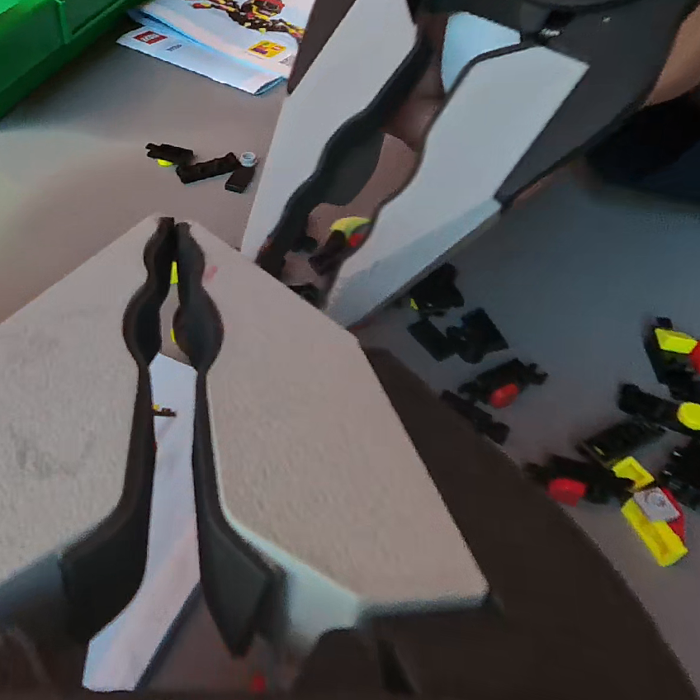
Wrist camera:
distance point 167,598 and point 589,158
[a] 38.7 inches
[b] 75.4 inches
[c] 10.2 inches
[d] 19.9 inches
c
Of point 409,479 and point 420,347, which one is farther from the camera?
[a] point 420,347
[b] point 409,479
a
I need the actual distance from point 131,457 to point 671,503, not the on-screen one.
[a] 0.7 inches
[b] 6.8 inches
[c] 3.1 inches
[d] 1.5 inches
b
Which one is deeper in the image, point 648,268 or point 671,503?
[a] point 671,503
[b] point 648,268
b
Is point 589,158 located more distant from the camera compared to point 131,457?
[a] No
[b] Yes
b
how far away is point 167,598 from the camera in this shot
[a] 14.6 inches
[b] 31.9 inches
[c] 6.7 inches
c
